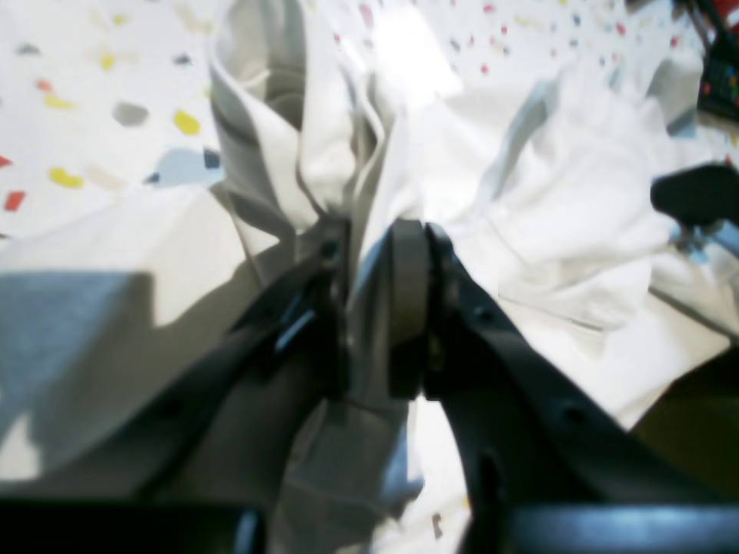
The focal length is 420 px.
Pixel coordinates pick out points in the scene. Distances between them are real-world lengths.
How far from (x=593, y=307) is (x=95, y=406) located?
0.252m

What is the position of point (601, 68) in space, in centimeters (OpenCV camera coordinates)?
(18.7, -16.8, 33.1)

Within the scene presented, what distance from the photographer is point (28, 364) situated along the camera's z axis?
0.493 feet

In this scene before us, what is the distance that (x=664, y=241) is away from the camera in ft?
0.887

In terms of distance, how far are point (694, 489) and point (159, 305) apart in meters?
0.175

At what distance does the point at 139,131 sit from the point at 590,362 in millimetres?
271

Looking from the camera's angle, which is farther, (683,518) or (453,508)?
(453,508)

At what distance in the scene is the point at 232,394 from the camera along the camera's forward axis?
67 millimetres

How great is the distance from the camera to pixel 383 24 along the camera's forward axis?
0.256 meters

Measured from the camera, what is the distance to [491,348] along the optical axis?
7.4 cm

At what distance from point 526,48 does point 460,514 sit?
1.005 feet

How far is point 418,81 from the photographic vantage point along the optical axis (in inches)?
10.08

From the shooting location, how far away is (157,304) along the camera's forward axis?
0.560 feet

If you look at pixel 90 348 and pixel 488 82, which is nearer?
pixel 90 348

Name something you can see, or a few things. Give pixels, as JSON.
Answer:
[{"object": "T-shirt", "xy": [376, 308]}]

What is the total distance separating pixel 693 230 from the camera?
0.938 feet

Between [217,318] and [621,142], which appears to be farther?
[621,142]

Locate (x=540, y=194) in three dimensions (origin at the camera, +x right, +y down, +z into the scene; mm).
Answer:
(96, -47, 233)
